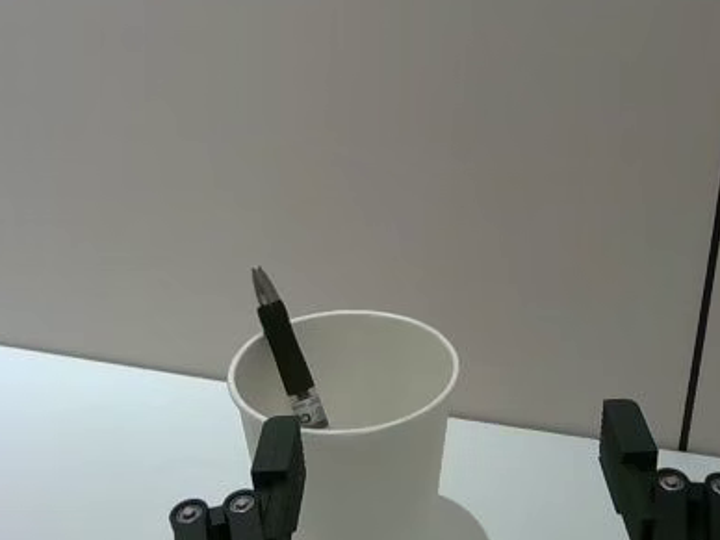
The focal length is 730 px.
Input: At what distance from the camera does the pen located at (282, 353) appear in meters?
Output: Its depth is about 0.304 m.
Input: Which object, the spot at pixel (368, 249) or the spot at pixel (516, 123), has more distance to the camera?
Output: I'd go with the spot at pixel (368, 249).
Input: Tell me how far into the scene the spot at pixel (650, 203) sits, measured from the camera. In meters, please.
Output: Close to 0.354 m.
